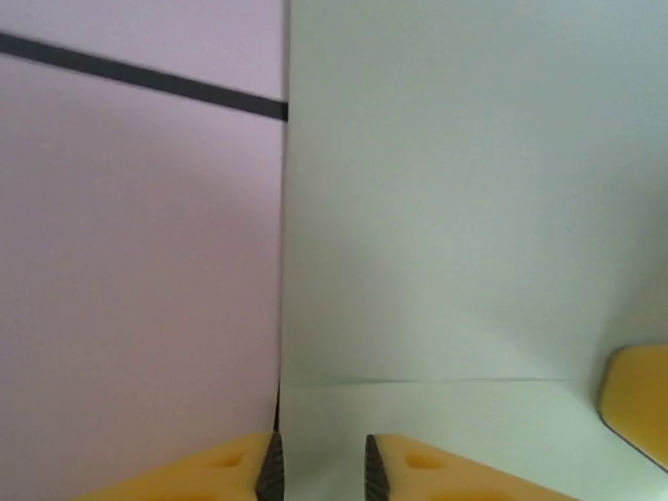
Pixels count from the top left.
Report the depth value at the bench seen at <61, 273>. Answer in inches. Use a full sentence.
The distance between the lens and the bench seen at <61, 273> is 3.5 inches.
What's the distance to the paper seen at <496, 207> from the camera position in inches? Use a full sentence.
The paper seen at <496, 207> has a depth from the camera of 5.0 inches.
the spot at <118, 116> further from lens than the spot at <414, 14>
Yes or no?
No.
